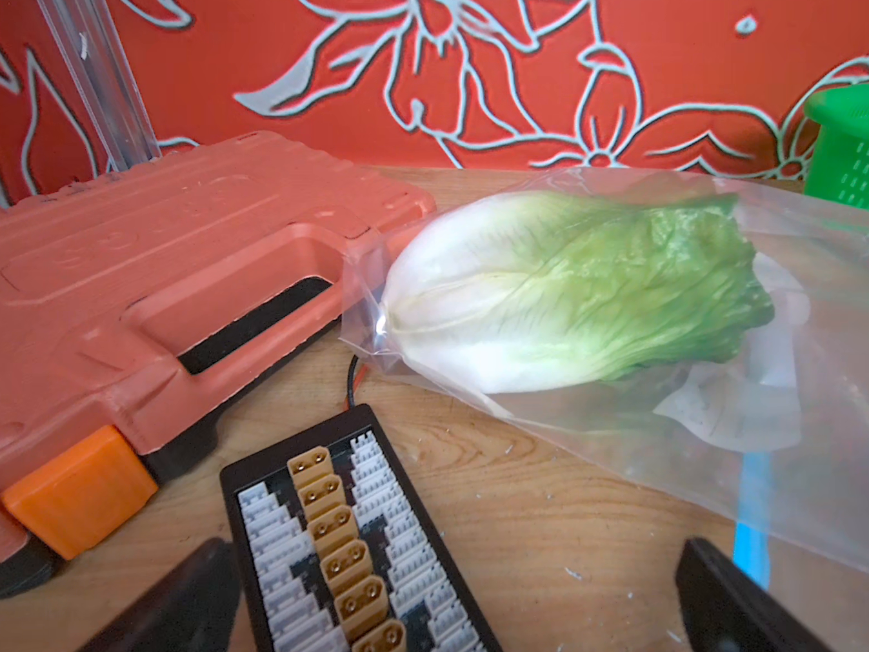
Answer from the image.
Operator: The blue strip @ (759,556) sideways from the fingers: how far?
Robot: Looks like 12.4 centimeters right.
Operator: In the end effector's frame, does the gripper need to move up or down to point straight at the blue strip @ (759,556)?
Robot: Move down.
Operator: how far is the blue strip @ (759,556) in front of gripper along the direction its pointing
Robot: 5.7 centimeters or so.
